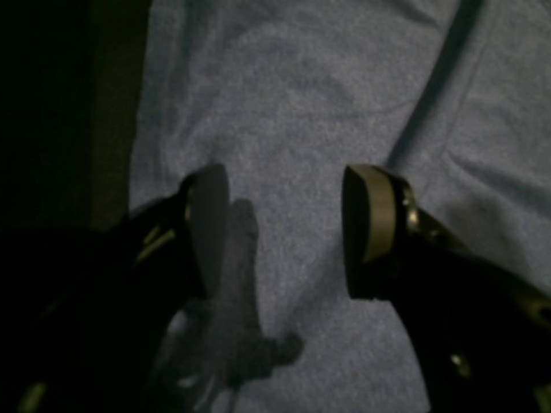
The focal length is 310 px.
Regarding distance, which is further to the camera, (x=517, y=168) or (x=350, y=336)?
(x=517, y=168)

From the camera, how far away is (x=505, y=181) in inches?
9.69

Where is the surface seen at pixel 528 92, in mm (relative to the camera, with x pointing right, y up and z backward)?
(247, 112, -288)

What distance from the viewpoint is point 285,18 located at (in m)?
0.22

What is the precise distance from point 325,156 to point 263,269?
8.4cm

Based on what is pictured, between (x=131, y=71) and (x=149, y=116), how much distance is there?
0.03 meters

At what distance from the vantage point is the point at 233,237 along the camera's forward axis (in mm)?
178

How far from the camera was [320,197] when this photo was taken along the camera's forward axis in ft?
0.64

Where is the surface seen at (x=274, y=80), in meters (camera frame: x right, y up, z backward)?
(0.000, 0.083, -0.207)

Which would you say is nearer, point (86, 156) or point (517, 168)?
point (86, 156)

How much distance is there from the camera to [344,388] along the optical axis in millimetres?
166

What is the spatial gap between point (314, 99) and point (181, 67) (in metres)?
0.09

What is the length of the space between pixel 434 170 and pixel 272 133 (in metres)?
0.12

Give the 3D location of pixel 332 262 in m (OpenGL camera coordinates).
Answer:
(0.034, -0.034, -0.187)

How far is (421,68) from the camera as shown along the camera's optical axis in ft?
0.83

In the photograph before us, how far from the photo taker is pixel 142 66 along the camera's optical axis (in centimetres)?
19.1

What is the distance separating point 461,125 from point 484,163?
3.6 centimetres

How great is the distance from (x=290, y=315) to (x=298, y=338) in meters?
0.01

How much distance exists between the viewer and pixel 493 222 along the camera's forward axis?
23.2 cm

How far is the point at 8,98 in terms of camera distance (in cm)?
17.3
